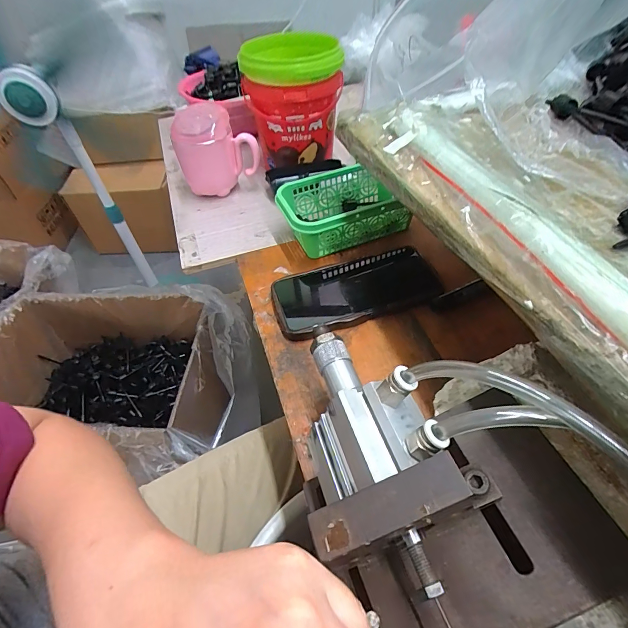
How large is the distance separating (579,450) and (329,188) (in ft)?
1.160

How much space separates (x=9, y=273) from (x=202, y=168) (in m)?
0.905

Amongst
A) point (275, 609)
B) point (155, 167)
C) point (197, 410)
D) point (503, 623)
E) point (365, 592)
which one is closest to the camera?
point (275, 609)

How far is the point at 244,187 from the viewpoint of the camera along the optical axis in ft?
1.731

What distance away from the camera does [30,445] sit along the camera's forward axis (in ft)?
0.764

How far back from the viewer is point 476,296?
1.139 feet

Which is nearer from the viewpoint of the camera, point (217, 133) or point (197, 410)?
point (217, 133)

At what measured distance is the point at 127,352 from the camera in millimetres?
815

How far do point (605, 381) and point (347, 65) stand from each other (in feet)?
2.655

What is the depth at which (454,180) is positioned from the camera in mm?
233

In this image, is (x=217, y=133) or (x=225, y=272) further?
(x=225, y=272)

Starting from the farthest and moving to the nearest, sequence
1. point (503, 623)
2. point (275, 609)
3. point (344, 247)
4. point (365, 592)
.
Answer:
point (344, 247) → point (365, 592) → point (503, 623) → point (275, 609)

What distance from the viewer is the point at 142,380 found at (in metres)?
0.793

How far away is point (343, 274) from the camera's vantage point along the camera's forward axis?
435mm

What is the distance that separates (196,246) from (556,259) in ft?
1.277

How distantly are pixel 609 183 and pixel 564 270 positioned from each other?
0.386 feet

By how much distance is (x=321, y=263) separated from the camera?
0.399 meters

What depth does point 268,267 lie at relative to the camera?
16.20 inches

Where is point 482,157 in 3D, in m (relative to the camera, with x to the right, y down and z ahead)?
(0.119, -0.110, 0.253)

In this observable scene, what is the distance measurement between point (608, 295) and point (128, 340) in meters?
0.912

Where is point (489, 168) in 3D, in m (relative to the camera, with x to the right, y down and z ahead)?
(0.119, -0.099, 0.243)

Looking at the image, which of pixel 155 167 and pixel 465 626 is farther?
pixel 155 167

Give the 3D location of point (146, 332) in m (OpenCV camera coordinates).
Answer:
(-0.399, 0.045, 0.853)
